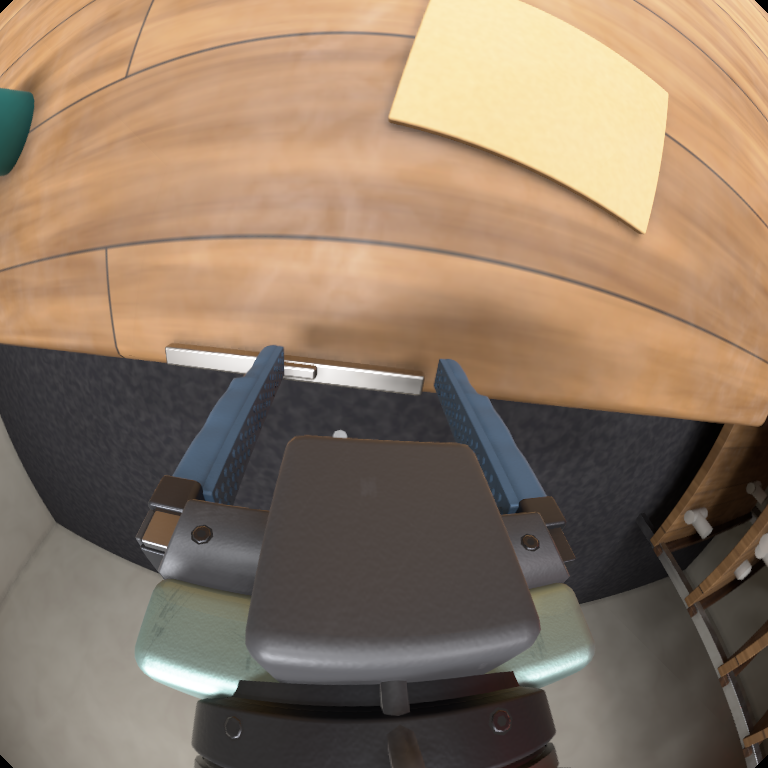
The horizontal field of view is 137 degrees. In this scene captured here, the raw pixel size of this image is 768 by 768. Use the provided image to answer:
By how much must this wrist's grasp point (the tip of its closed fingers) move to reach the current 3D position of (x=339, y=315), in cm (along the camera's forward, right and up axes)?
(2.1, -1.5, 3.2)

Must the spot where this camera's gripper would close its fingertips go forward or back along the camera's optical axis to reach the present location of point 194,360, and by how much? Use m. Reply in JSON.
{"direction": "forward", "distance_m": 0.023}

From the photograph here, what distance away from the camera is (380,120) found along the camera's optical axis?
137 mm

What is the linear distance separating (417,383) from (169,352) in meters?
0.171

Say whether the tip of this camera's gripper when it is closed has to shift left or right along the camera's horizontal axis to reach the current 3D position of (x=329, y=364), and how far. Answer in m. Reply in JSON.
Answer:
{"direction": "left", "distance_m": 0.021}

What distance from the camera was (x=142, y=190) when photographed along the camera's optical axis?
0.480ft

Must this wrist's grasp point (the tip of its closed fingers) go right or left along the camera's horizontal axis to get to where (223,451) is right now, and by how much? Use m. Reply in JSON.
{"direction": "left", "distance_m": 0.036}

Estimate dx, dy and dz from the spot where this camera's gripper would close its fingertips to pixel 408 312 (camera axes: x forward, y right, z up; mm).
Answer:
(19, 27, 33)

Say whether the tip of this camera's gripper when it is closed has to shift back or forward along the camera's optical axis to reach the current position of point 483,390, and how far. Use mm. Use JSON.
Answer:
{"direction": "forward", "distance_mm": 43}

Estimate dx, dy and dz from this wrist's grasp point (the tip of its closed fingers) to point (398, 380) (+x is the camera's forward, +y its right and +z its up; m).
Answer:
(0.028, 0.021, -0.007)

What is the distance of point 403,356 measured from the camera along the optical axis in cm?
20.0

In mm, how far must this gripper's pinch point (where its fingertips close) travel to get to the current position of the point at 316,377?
41

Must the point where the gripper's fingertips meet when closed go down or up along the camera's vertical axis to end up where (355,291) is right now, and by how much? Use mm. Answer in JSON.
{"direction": "up", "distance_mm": 45}

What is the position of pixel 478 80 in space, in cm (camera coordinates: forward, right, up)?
(11.7, 5.3, 16.9)

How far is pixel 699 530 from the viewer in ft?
3.100

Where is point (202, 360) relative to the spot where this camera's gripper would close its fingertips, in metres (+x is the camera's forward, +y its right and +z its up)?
(0.023, -0.109, 0.006)

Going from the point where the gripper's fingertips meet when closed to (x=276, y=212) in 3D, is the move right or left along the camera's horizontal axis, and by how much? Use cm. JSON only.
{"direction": "left", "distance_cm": 5.0}

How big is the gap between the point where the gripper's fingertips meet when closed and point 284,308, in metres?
0.064

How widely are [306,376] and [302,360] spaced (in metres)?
0.012
